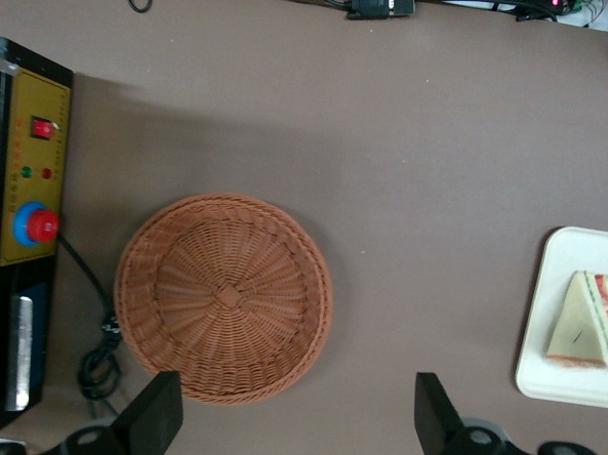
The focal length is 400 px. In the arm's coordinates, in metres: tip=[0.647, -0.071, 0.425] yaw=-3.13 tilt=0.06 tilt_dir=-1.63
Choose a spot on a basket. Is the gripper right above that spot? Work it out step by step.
Basket: pixel (224, 297)
Going straight down, the gripper lands at: (319, 261)
Error right in the image ≈ -0.139 m
Error up in the image ≈ -0.057 m
Image right, in the arm's axes = (cos(yaw), sin(yaw)) = (cos(-3.13), sin(-3.13)) = (-1.000, -0.012)
Image up, in the arm's axes = (-sin(yaw), cos(yaw)) = (0.012, -1.000)
Move = error right × image right + error up × image up = -0.139 × (-1.000, -0.012) + (-0.057) × (0.012, -1.000) = (0.138, 0.059) m
Goal = tip + move = (0.647, -0.071) + (0.138, 0.059) = (0.785, -0.012) m
Distance to move = √(0.138² + 0.059²) = 0.150 m
Lined up (within 0.02 m)? 0.150 ≥ 0.02, so no
